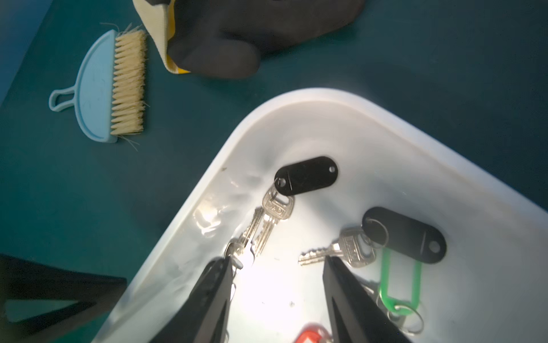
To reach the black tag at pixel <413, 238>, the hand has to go right.
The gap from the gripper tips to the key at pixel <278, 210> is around 58 mm.
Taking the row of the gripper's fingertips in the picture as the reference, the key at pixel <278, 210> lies above it.
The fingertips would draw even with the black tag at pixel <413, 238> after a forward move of 25 mm.
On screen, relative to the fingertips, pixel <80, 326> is lower.
